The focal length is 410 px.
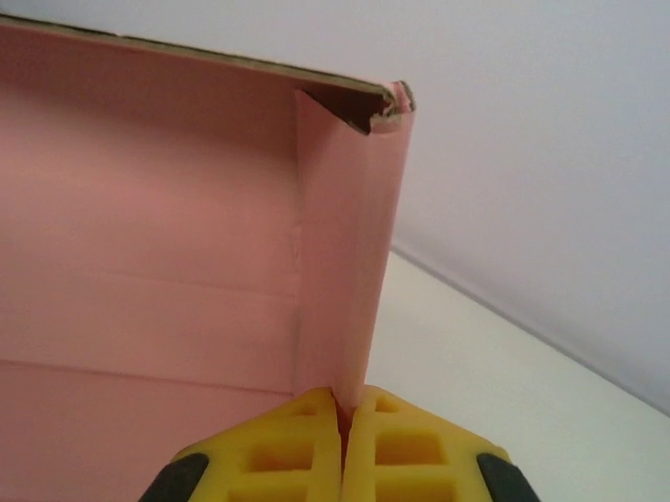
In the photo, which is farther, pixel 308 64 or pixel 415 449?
pixel 308 64

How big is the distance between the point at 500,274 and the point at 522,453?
0.220 meters

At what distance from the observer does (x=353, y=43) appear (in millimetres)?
423

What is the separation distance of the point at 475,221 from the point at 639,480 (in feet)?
0.988

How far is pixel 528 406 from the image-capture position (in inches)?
15.83

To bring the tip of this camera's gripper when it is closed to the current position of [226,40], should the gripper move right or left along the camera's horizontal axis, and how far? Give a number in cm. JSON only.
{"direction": "left", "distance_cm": 12.8}

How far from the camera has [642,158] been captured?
0.392 meters

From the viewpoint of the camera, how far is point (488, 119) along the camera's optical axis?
1.377 feet

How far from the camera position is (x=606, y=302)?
19.24 inches

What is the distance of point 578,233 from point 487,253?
0.332ft

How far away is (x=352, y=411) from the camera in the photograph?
78 mm

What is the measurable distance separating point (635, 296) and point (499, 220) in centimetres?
18.2

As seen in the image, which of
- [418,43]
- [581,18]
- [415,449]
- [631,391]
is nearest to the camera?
[415,449]

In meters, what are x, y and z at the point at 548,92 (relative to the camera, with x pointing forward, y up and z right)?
(0.388, 0.151, 0.202)

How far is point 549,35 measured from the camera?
0.362m

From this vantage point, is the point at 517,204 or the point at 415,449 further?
the point at 517,204

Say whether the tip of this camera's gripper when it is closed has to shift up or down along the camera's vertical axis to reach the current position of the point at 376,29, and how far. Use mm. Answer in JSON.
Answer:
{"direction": "up", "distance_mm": 258}

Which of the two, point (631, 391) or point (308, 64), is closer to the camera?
point (308, 64)

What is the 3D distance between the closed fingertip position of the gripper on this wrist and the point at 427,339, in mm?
336

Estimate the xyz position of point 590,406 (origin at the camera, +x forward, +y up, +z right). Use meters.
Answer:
(0.438, -0.169, 0.275)

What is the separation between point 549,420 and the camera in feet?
1.311

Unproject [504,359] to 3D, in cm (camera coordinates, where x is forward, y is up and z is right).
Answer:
(43.9, -11.7, 18.0)

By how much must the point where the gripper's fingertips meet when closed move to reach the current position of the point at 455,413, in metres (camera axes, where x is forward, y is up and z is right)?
(0.268, -0.109, 0.105)

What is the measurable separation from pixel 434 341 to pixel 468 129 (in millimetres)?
225

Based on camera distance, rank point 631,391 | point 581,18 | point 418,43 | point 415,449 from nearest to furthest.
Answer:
point 415,449, point 581,18, point 418,43, point 631,391

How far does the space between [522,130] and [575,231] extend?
134 mm

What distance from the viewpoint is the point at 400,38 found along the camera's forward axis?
405mm
